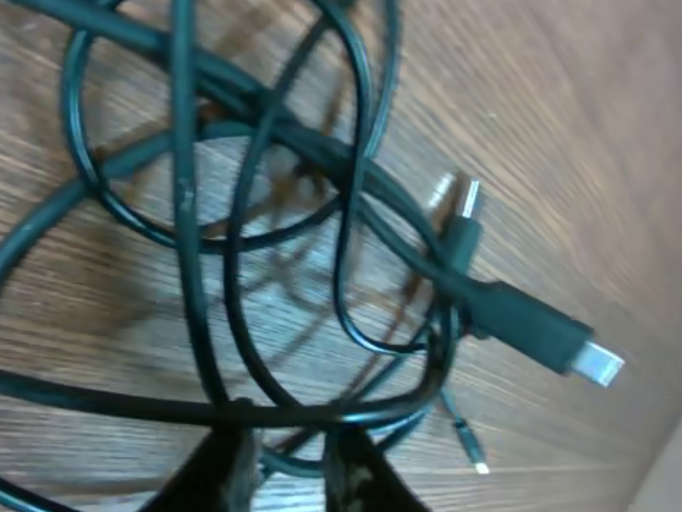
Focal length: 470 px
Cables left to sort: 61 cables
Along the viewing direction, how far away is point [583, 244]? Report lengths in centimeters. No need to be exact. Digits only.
24
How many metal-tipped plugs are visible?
There are three metal-tipped plugs visible.
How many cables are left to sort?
There are 61 cables left to sort.
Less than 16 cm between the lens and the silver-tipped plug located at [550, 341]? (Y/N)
Y.
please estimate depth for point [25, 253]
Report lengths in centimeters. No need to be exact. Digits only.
8
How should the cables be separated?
Loosen loops gently; don't yank.
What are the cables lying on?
The cables are lying on a brown wood-grain surface.
